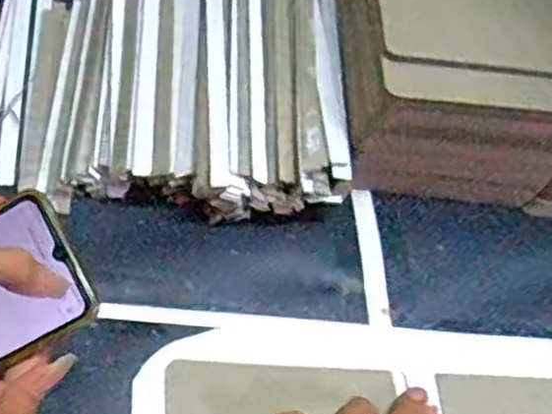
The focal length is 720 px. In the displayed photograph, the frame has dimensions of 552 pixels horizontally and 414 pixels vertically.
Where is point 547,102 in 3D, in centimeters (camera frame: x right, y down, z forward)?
(16.9, -6.3, 52.4)

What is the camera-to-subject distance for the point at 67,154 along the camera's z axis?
509 mm

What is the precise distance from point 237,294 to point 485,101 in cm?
20.3

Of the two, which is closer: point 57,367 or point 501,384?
point 57,367

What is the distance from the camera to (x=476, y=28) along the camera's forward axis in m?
0.680

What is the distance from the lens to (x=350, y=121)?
0.548m

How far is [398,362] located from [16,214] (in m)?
0.262

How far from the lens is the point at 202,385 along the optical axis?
438mm

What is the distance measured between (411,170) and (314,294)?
4.72 inches

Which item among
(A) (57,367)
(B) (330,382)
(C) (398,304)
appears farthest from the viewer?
(C) (398,304)

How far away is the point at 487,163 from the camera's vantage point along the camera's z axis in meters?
0.549

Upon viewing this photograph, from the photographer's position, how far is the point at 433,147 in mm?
544

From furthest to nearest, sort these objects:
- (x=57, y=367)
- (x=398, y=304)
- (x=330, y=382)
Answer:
(x=398, y=304), (x=330, y=382), (x=57, y=367)

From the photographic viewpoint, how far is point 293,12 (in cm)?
61.7

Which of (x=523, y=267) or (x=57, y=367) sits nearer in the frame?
(x=57, y=367)

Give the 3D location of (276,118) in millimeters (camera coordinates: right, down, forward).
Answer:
(-3, -61, 534)

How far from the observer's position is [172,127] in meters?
0.516

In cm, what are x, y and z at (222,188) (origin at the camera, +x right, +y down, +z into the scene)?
(-3.7, -1.2, 49.6)

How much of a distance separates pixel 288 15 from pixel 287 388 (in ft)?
1.009

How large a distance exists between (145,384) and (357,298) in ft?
0.531

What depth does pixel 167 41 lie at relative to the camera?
1.893 feet

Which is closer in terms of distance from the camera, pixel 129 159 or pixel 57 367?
pixel 57 367

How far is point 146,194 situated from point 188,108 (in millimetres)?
69
